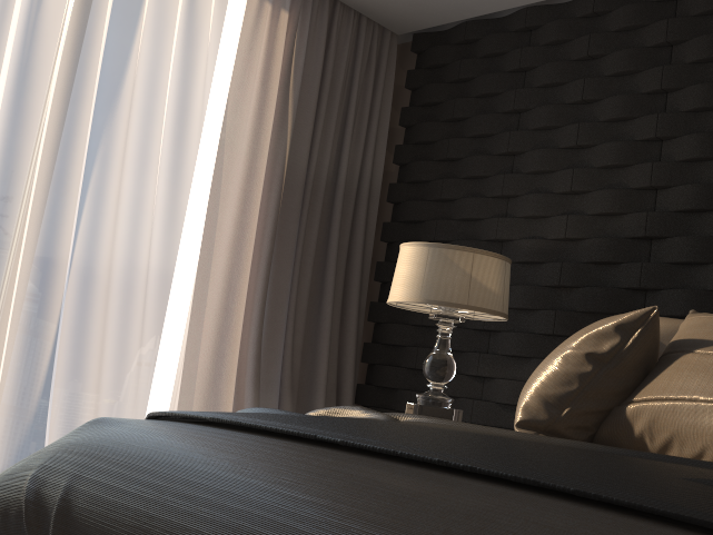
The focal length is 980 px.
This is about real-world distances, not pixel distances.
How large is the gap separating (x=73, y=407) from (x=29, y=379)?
223 millimetres

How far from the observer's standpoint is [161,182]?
4197 mm

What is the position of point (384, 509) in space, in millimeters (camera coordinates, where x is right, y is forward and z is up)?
(41, 1394, -336)

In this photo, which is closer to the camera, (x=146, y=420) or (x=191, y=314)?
(x=146, y=420)

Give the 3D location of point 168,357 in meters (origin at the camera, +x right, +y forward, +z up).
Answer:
(-0.76, 4.22, -0.36)

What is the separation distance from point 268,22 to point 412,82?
2.69 ft

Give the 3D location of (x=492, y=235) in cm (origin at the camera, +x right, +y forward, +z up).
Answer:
(59, 428, 14)

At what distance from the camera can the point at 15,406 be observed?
149 inches

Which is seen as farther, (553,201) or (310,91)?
(310,91)

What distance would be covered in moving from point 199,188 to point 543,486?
10.2 ft

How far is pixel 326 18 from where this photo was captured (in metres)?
4.70

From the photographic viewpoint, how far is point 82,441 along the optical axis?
83.9 inches

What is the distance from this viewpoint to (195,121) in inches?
166

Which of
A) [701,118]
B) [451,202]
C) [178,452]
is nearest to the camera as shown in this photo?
[178,452]

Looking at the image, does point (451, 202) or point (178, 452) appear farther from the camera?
point (451, 202)

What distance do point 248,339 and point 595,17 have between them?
2051mm

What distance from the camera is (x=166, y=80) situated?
4.10 metres

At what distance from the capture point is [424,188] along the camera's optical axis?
15.6 ft

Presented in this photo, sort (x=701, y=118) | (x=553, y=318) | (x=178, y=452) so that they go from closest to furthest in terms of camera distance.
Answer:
(x=178, y=452) < (x=701, y=118) < (x=553, y=318)

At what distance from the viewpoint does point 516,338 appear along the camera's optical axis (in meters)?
4.05

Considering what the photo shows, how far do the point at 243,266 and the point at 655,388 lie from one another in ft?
7.89

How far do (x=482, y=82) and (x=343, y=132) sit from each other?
76 cm

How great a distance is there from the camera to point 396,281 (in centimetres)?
366
